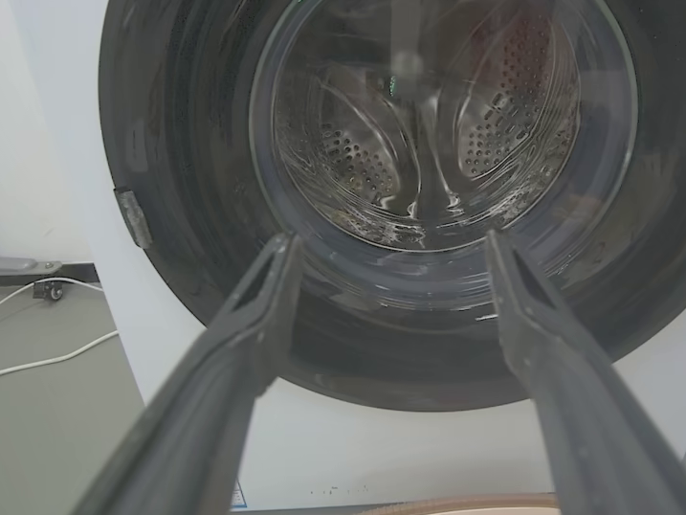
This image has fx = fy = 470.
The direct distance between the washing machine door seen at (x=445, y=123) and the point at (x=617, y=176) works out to 151 mm.
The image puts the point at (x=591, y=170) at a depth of 380 mm.
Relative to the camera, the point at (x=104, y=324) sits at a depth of 1028 mm.
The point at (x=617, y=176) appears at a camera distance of 359 mm.
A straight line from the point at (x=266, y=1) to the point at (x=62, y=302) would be 1015 mm long.
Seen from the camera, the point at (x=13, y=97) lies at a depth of 959 mm.
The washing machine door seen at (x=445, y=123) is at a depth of 397 mm.
